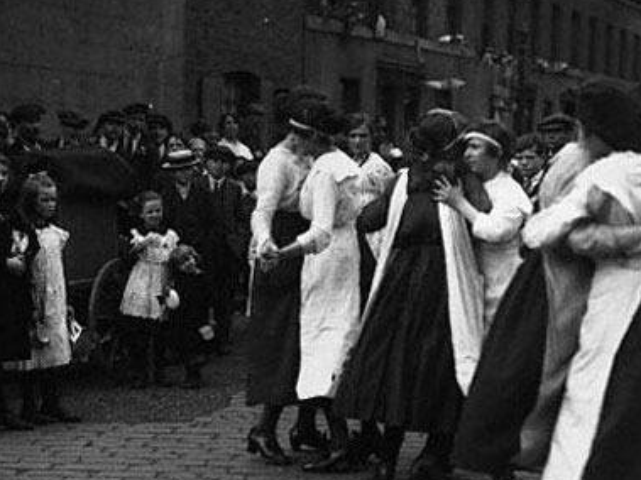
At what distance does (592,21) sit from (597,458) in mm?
44220

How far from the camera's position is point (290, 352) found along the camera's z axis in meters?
8.20

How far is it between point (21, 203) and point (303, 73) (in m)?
17.9

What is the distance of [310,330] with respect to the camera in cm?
810

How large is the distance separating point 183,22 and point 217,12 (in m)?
1.37

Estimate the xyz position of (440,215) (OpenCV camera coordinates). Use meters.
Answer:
(0.58, -0.12, 7.57)

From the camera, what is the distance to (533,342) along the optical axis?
5.95 metres

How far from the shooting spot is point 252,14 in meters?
24.9

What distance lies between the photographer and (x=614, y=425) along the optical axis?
564 centimetres

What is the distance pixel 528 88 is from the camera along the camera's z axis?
135 feet

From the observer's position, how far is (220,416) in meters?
9.91

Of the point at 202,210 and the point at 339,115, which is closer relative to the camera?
the point at 339,115

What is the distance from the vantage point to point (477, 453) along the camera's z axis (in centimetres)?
602

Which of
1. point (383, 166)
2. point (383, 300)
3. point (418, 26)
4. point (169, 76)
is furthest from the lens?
point (418, 26)

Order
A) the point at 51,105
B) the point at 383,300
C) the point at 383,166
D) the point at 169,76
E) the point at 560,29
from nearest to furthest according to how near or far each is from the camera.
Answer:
1. the point at 383,300
2. the point at 383,166
3. the point at 51,105
4. the point at 169,76
5. the point at 560,29

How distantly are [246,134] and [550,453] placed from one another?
13.8 meters

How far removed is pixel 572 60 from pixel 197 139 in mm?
32738

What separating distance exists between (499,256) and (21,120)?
15.9 feet

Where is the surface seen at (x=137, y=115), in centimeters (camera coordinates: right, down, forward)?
(-166, -113, 1419)

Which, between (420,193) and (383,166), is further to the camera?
(383,166)

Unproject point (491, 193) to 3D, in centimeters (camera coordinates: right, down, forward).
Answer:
(82, -22, 761)

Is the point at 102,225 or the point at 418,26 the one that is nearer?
the point at 102,225

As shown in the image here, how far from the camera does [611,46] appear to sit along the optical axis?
2007 inches
